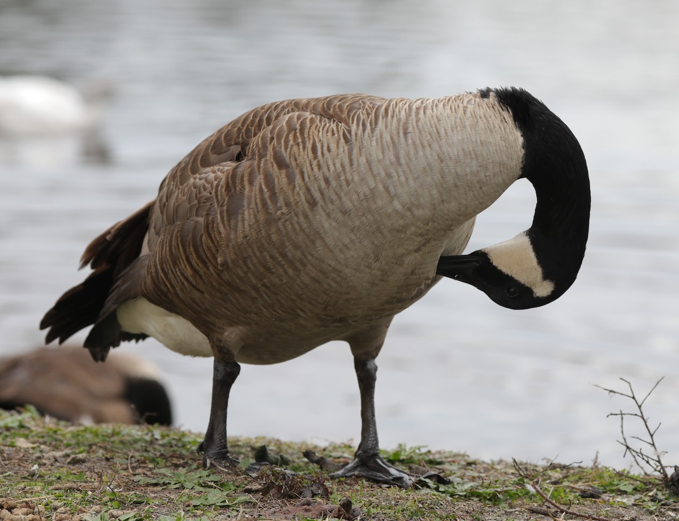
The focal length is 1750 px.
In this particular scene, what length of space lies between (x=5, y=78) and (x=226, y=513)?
128 feet

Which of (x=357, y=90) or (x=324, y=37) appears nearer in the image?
(x=357, y=90)

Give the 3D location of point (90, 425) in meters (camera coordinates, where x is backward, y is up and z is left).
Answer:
(-13.20, -1.24, 1.87)

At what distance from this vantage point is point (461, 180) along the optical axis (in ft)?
27.3

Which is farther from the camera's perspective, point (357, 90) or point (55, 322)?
point (357, 90)

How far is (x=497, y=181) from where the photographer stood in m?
8.41

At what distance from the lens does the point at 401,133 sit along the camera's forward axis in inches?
336

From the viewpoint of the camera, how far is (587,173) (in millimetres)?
8562

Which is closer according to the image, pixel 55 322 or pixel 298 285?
pixel 298 285

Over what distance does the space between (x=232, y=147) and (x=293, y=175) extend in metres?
1.06

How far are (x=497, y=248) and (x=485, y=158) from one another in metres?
0.82

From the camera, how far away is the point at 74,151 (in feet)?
120

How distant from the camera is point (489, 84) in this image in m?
41.5

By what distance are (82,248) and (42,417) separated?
12.4 metres

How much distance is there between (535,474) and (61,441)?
10.2ft

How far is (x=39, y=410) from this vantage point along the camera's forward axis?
1561 cm

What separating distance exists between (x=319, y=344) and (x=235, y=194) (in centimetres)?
143

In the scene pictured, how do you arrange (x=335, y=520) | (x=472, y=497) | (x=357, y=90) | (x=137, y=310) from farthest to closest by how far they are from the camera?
(x=357, y=90) → (x=137, y=310) → (x=472, y=497) → (x=335, y=520)

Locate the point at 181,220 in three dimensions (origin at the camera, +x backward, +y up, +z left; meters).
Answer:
(-9.91, 0.22, 0.89)

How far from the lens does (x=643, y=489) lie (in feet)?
33.4

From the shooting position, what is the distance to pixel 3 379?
15.9 meters

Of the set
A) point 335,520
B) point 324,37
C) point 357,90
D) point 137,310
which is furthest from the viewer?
point 324,37

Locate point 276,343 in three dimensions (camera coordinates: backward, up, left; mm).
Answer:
(-10117, -480, 361)
